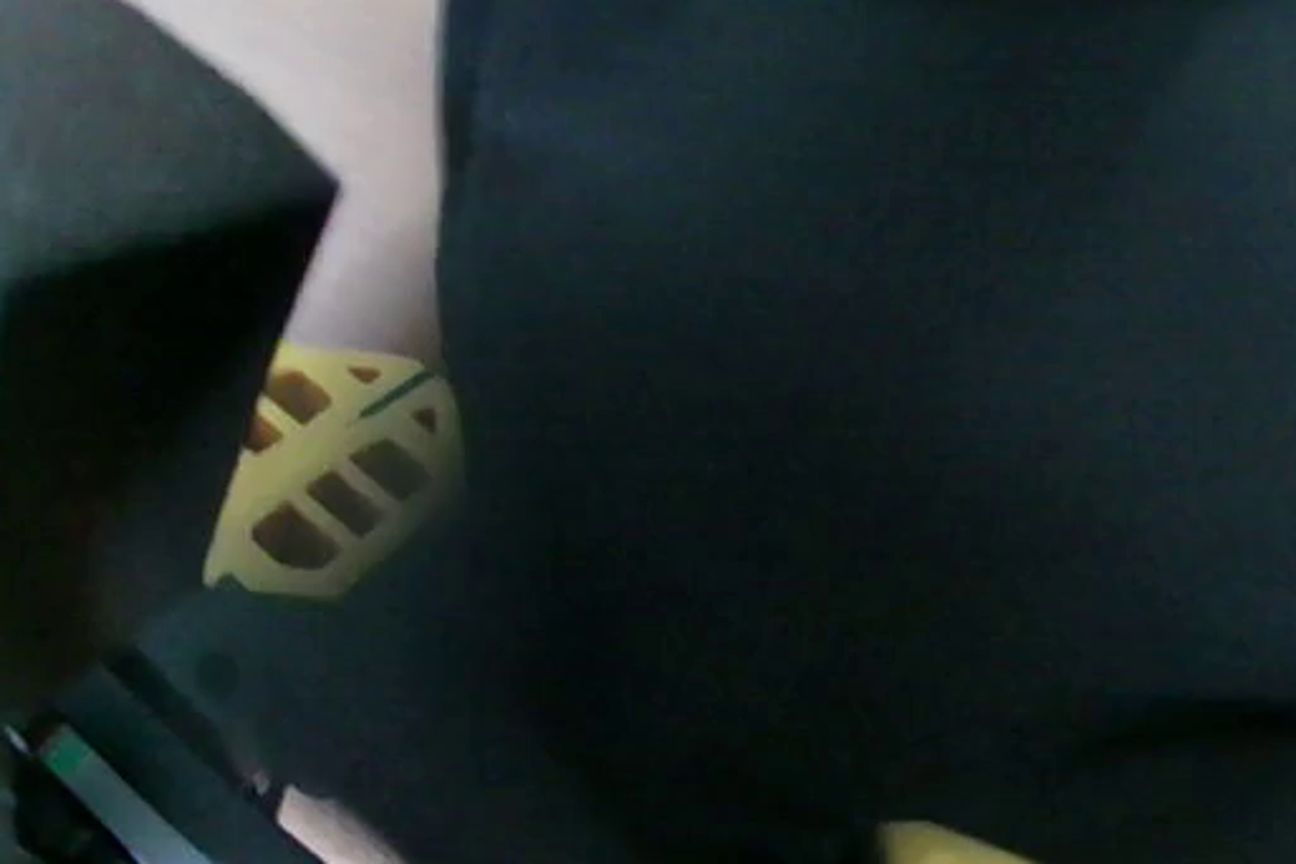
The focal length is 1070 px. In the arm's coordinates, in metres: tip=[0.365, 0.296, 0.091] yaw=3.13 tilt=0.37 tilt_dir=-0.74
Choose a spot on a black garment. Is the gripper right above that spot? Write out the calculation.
Black garment: at (1092, 301)
Going straight down, the gripper lands at: (852, 676)
Offset right in the picture ~ 0.024 m
Offset up in the picture ~ 0.041 m
Picture right, in the arm's axes = (cos(yaw), sin(yaw)) = (cos(3.13), sin(3.13)) = (-1.000, 0.012)
Picture up, in the arm's axes = (-sin(yaw), cos(yaw)) = (-0.012, -1.000)
Move = offset right * picture right + offset up * picture up = 0.024 * (-1.000, 0.012) + 0.041 * (-0.012, -1.000) = (-0.024, -0.041) m
New position = tip + move = (0.365, 0.296) + (-0.024, -0.041) = (0.341, 0.255) m
Distance to move = sqrt((-0.024)**2 + (-0.041)**2) = 0.048 m
Lined up (within 0.02 m)? 0.048 >= 0.02, so no
